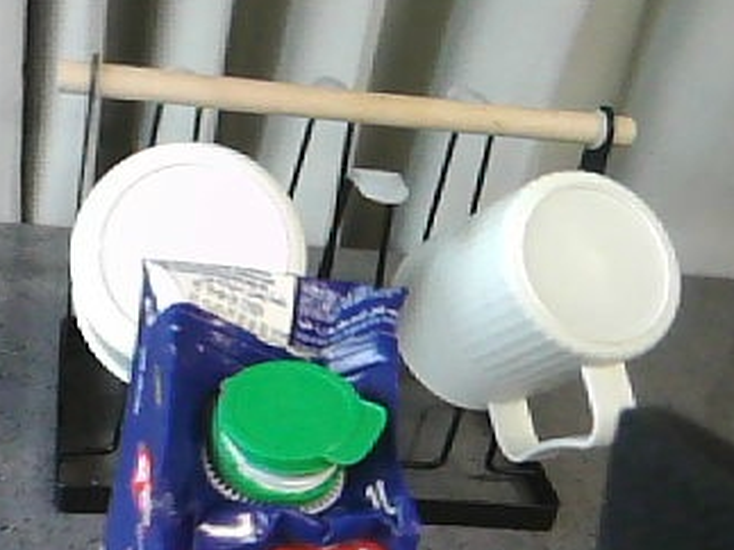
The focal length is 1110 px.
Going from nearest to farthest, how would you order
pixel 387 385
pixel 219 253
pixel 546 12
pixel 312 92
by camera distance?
1. pixel 387 385
2. pixel 219 253
3. pixel 312 92
4. pixel 546 12

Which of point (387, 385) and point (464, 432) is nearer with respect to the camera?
point (387, 385)

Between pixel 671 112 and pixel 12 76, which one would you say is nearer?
pixel 12 76

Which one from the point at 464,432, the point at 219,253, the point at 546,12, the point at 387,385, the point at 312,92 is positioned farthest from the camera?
the point at 546,12

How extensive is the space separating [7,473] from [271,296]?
258 millimetres

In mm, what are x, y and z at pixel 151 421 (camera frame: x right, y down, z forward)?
(-47, 32, 244)

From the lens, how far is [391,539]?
234 mm

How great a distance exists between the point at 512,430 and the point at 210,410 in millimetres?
261

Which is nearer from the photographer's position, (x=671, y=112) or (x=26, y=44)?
(x=26, y=44)

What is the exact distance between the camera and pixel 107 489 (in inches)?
18.12

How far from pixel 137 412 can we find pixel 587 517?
0.320 meters

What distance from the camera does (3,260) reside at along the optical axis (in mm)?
610

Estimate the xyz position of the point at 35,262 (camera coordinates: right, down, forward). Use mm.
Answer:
(-188, -7, 617)

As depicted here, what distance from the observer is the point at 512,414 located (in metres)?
0.481

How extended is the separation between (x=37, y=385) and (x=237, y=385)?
316 mm

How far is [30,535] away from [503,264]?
8.50 inches

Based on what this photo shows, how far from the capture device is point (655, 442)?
0.320 ft

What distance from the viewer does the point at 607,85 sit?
71.9cm

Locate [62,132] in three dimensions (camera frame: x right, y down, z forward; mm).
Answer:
(-175, -82, 624)

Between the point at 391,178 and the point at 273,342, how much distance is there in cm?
18.5

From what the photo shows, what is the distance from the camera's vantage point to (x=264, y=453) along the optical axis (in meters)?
0.225

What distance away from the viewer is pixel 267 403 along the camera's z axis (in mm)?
236

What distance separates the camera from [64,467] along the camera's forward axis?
46.8 centimetres
